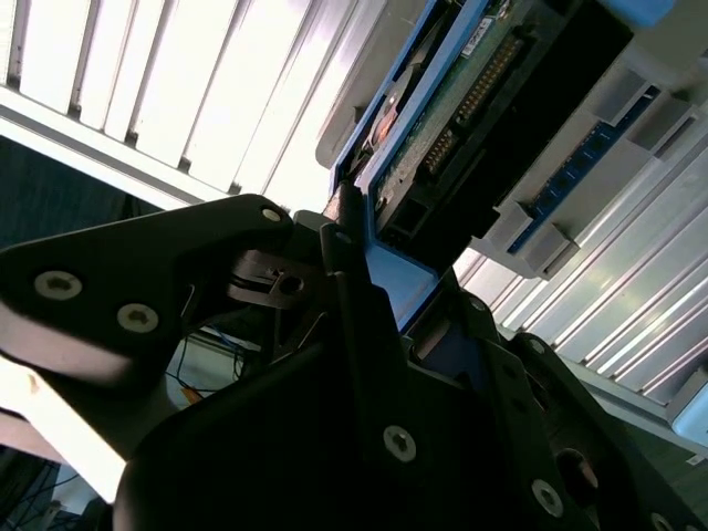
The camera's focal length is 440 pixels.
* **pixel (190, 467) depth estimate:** 0.06 metres.
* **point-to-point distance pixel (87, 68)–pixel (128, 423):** 0.30 metres.
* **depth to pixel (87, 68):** 0.29 metres.
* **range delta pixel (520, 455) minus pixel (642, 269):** -0.28 metres.
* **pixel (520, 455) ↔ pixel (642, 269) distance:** 0.35 metres.
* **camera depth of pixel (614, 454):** 0.09 metres.
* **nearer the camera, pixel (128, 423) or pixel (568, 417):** Pixel (128, 423).
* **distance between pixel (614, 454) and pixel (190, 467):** 0.09 metres.
